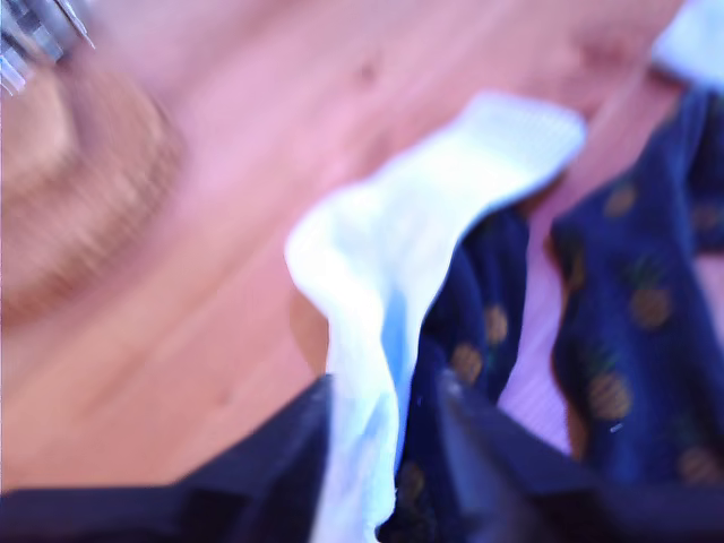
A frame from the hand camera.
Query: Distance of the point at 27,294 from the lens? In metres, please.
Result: Approx. 0.266 m.
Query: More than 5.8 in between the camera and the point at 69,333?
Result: Yes.
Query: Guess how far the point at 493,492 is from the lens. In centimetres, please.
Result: Approx. 9.1 cm.
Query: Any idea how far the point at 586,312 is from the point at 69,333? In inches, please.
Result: Approx. 9.8 in.
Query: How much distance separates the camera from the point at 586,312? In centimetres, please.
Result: Approx. 19.1 cm.
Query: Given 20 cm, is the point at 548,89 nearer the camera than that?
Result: No.
